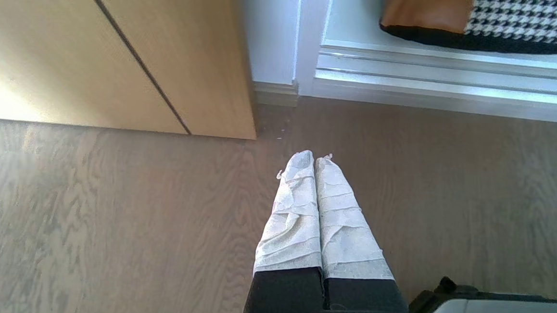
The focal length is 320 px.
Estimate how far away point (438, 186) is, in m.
0.744
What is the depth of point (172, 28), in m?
0.395
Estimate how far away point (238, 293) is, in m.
0.671
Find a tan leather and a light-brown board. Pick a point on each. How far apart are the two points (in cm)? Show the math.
Tan leather: at (442, 15), depth ≈ 65.9 cm
Light-brown board: at (185, 32), depth ≈ 40.1 cm
Gap across the image ≈ 48.8 cm
Depth gap = 65.9 - 40.1 = 25.8 cm
Distance = sqrt(gap across the image^2 + depth gap^2) = sqrt(48.8^2 + 25.8^2) = 55.2 cm
